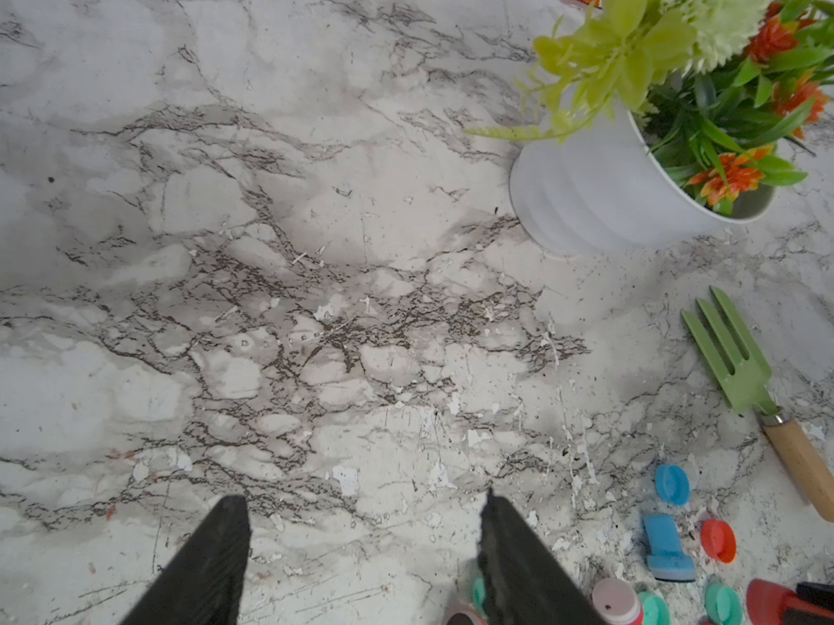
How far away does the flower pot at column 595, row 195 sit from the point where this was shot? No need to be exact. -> 10 inches
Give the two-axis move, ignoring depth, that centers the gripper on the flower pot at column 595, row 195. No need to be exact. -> 6 inches right; 0 inches up
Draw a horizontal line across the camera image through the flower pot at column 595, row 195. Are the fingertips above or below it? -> Below
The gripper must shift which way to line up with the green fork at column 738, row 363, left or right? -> Right
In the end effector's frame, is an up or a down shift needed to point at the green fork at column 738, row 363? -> Down
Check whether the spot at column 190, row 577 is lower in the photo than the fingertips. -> Yep
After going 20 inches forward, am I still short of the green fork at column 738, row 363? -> Nope
